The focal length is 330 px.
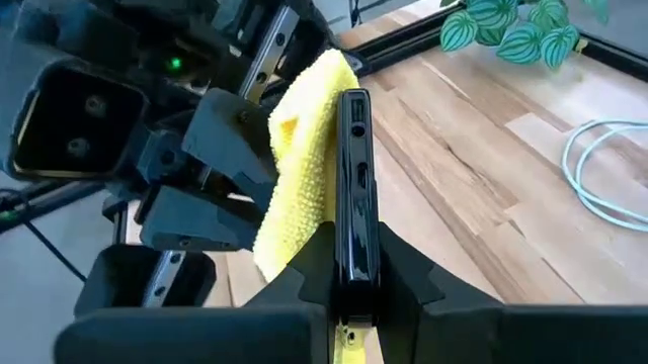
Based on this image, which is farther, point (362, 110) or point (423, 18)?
point (423, 18)

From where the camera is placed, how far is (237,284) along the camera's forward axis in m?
0.380

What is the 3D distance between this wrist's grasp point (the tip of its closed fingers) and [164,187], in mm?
78

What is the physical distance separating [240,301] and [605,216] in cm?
38.6

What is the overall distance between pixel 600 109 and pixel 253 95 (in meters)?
0.456

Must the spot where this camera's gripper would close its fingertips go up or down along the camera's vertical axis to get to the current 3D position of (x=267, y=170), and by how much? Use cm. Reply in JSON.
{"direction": "up", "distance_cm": 2.3}

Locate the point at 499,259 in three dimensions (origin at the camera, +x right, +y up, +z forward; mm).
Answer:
(174, -75, 321)

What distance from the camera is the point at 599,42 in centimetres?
45.0

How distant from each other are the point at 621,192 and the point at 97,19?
1.457 ft

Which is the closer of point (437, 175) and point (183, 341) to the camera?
point (183, 341)

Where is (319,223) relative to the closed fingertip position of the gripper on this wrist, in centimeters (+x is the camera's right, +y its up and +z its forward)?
(-1.2, 0.5, -0.1)

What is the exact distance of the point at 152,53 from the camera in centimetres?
12.4

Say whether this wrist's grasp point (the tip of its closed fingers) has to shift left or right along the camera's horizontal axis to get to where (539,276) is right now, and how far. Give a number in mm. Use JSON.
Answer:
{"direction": "right", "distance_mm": 190}

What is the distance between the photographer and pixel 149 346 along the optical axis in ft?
0.114

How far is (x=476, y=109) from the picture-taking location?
46.0cm

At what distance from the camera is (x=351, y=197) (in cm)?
8.6

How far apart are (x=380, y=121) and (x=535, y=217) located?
0.243m

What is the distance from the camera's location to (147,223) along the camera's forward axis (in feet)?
0.434

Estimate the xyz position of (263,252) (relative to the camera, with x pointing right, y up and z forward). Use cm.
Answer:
(-1.9, -2.3, 10.8)

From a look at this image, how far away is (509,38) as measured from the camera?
0.474 m

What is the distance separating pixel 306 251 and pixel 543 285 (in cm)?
30.7

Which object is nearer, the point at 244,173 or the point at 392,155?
the point at 244,173

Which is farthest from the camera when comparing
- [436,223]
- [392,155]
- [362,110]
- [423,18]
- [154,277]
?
[423,18]

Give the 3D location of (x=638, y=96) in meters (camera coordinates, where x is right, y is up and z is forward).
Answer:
(0.389, 0.107, 0.402)

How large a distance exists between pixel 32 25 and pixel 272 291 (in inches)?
4.85

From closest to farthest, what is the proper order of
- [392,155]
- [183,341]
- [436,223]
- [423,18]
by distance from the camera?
1. [183,341]
2. [436,223]
3. [392,155]
4. [423,18]

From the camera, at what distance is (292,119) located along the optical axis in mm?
109
